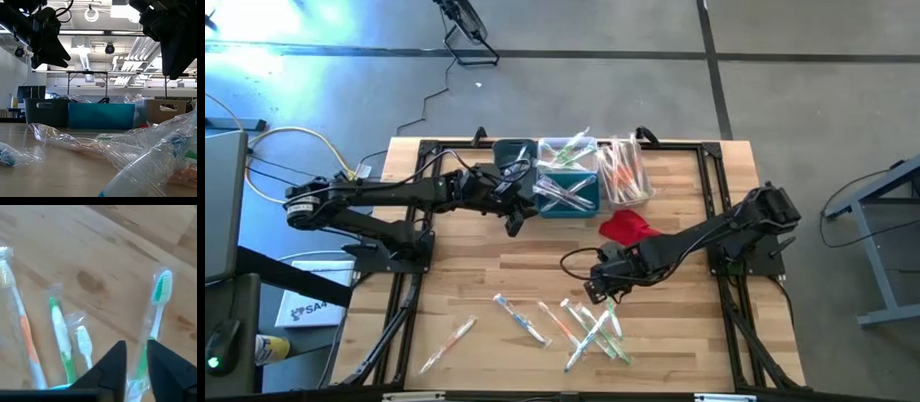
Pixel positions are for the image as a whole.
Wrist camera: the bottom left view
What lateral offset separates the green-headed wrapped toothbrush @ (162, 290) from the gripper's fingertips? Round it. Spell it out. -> Right: three centimetres
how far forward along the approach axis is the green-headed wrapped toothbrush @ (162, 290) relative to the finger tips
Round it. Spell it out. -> Eight centimetres
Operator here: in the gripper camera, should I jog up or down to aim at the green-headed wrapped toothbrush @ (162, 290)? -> Up
